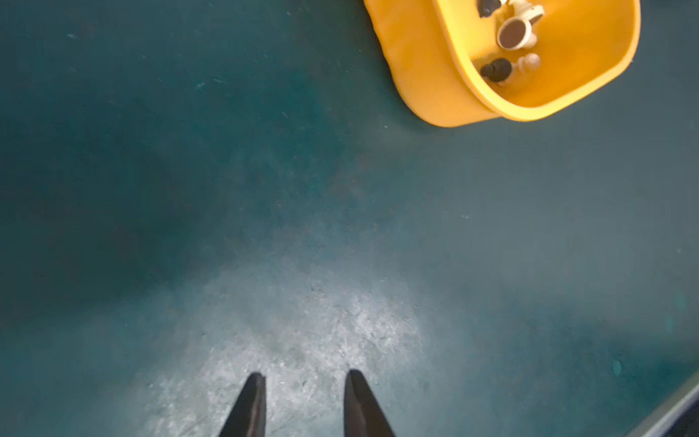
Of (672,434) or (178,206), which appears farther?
(672,434)

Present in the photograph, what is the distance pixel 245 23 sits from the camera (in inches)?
7.08

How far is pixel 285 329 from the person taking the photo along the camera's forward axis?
0.186 metres

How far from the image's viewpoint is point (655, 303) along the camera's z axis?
0.353 metres

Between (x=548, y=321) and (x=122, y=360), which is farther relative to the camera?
(x=548, y=321)

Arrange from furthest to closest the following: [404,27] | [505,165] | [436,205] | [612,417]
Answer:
[612,417]
[505,165]
[436,205]
[404,27]

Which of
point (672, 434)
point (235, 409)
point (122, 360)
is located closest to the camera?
point (235, 409)

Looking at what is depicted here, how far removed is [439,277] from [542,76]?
15.9cm

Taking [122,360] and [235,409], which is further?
[122,360]

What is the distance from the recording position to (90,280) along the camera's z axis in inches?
5.58

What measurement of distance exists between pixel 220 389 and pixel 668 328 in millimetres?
405

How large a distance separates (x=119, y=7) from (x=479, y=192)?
0.243 metres

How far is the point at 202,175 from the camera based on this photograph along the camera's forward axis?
16.7cm

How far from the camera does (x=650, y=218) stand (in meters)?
0.356

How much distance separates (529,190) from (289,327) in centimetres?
20.8

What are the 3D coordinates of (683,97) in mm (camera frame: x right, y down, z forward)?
(337, -117, 395)

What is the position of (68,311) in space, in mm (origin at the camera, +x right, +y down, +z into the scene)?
(-125, 39, 137)

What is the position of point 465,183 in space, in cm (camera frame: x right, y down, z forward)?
(7.8, -2.3, 25.1)

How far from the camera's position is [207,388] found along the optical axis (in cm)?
16.5

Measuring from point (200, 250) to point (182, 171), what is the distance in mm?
39

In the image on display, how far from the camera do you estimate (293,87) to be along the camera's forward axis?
0.192m

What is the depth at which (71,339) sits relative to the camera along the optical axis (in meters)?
0.138

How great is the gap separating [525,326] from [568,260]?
0.220 ft
